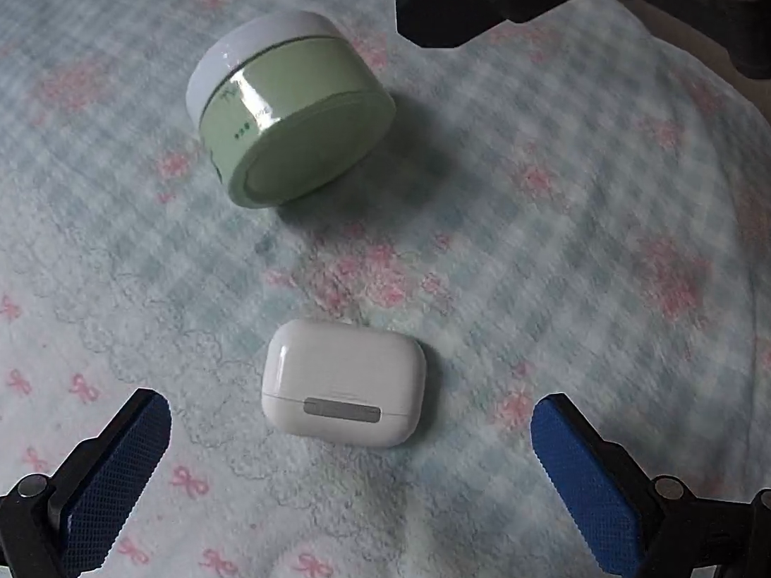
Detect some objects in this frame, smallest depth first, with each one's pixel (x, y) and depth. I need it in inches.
1. green cosmetic jar: [283, 105], 4.8 in
2. white earbud case: [334, 382], 5.8 in

